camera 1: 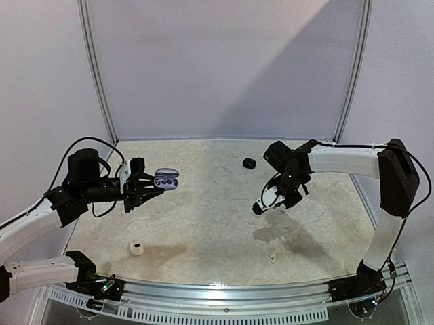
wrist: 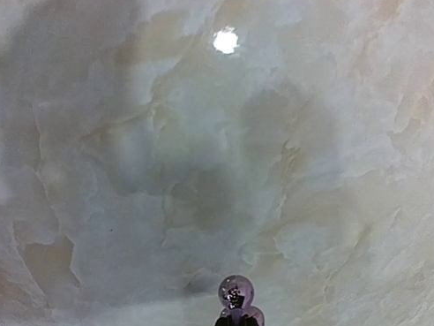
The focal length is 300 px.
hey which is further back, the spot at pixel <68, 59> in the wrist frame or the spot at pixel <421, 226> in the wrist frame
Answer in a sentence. Between the spot at pixel <68, 59> in the wrist frame and the spot at pixel <421, 226> in the wrist frame, the more distant from the lens is the spot at pixel <421, 226> in the wrist frame.
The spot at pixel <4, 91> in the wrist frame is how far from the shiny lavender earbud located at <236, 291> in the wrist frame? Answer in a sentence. Measured in 3D, the distance from the shiny lavender earbud located at <236, 291> in the wrist frame to the spot at pixel <4, 91> in the wrist frame is 0.112 m.
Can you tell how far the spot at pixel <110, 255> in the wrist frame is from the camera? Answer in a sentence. The photo places the spot at pixel <110, 255> in the wrist frame at a depth of 0.128 m.
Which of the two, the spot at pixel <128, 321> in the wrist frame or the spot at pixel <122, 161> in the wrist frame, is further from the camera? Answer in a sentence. Comparing the spot at pixel <128, 321> in the wrist frame with the spot at pixel <122, 161> in the wrist frame, the object at greater depth is the spot at pixel <128, 321> in the wrist frame.
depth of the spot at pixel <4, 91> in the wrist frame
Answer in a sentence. Seen from the camera, the spot at pixel <4, 91> in the wrist frame lies at a depth of 0.092 m.
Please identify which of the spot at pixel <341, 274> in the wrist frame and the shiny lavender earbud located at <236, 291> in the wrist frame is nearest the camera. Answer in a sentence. From the camera's viewpoint, the closer of the spot at pixel <341, 274> in the wrist frame and the shiny lavender earbud located at <236, 291> in the wrist frame is the shiny lavender earbud located at <236, 291> in the wrist frame.
